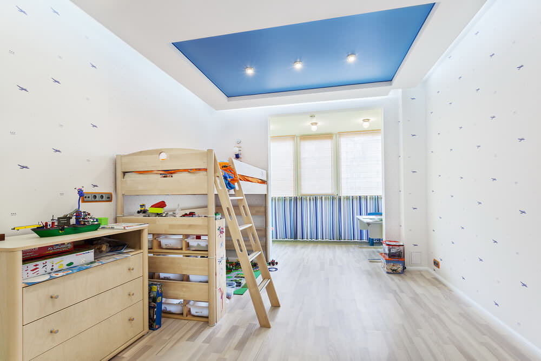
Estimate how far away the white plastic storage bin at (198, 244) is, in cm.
230.7
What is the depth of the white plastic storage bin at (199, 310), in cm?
228.7
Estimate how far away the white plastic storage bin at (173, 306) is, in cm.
235.5
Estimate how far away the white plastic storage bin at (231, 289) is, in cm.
294.7
